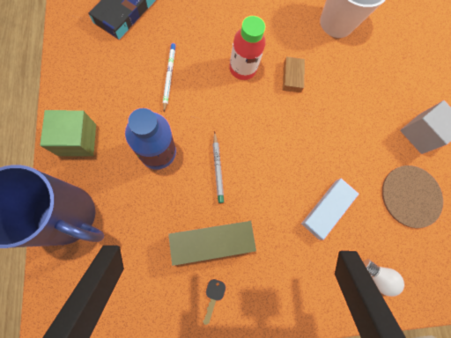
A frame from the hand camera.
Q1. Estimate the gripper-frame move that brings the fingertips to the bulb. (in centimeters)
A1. Right by 19.8 cm, down by 17.7 cm, forward by 16.9 cm.

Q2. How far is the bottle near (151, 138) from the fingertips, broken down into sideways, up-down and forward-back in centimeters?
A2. Left by 9.0 cm, up by 0.4 cm, forward by 18.3 cm.

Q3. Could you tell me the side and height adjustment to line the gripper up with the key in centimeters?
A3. Left by 2.1 cm, down by 19.8 cm.

